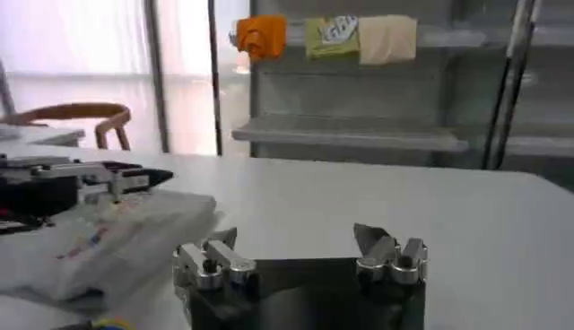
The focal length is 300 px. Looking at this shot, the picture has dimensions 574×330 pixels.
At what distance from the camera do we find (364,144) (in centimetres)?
114.5

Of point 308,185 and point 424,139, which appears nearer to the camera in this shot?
point 308,185

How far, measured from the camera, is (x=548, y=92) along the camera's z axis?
1.305 m

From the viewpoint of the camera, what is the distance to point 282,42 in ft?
3.550

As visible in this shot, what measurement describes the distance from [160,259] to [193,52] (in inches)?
68.93

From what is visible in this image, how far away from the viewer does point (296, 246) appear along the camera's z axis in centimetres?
33.7

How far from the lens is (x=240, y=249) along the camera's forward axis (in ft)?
1.076

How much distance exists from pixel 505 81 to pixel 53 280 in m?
1.168

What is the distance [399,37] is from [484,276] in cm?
94.5

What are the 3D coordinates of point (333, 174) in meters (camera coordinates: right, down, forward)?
(0.080, 0.007, 0.563)

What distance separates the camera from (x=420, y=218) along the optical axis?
0.399 metres

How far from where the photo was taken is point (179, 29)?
1758mm

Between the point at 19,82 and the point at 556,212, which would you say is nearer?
the point at 556,212

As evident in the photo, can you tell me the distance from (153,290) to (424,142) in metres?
1.066

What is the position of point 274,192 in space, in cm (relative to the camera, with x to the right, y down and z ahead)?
(-2.5, 3.5, 48.0)

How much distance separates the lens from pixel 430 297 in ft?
0.855

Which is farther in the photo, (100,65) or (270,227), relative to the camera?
(100,65)

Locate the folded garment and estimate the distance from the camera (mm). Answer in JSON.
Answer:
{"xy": [108, 242], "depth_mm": 281}
